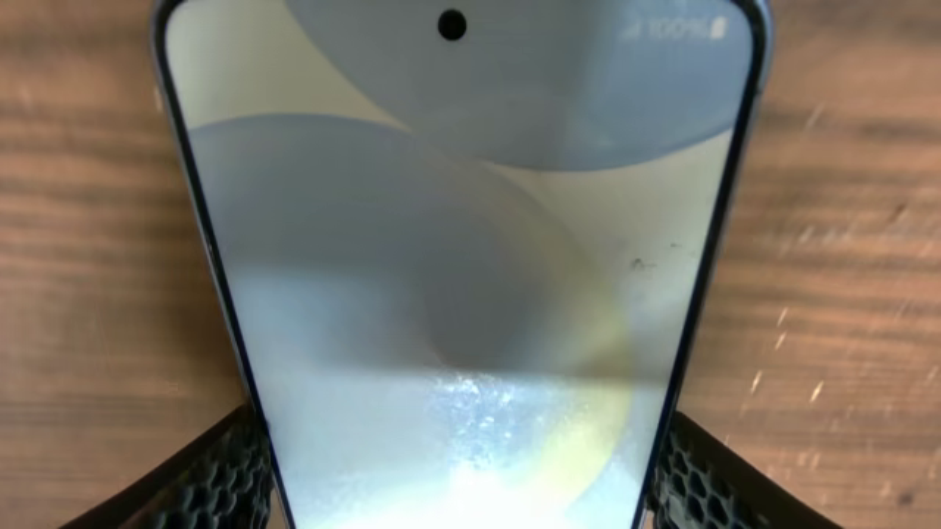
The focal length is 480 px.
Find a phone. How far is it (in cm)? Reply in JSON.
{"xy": [462, 156], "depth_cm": 6.3}
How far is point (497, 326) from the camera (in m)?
0.074
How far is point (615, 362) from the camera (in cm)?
7.7
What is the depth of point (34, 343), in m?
0.090
